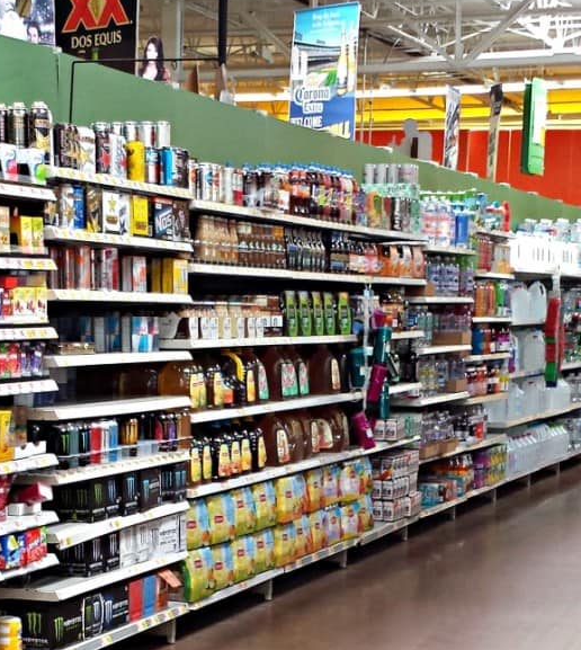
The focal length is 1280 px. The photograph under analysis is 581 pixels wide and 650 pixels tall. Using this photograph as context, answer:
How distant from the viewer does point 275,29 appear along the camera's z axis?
70.9 feet

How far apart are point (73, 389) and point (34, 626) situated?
4.60 ft

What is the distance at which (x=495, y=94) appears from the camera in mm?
14621

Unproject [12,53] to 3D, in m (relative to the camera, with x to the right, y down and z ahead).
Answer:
(-1.24, -1.21, 5.71)

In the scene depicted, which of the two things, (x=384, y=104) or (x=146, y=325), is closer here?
(x=146, y=325)

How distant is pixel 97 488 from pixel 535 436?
8323 millimetres

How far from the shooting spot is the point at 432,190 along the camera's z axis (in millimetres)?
11468

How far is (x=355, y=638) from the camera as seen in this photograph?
21.8ft

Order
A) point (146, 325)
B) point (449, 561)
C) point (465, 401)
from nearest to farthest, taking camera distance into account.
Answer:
point (146, 325) → point (449, 561) → point (465, 401)

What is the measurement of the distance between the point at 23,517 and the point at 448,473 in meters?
5.88

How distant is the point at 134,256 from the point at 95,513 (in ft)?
4.10

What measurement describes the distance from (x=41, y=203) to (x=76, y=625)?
1837 mm

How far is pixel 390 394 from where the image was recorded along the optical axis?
9226mm

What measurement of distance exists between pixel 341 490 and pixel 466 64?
11370 millimetres

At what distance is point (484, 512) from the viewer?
36.4ft

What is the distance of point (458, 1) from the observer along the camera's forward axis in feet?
53.3

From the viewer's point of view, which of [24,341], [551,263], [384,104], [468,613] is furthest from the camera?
[384,104]

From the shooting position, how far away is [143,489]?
19.9 feet

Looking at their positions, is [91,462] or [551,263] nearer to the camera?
[91,462]

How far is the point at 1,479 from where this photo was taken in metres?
5.16

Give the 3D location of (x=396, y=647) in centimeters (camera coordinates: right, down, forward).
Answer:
(54, 164, 651)

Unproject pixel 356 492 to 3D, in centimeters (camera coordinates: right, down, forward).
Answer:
(44, 112, 852)

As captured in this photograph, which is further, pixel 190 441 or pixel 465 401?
pixel 465 401
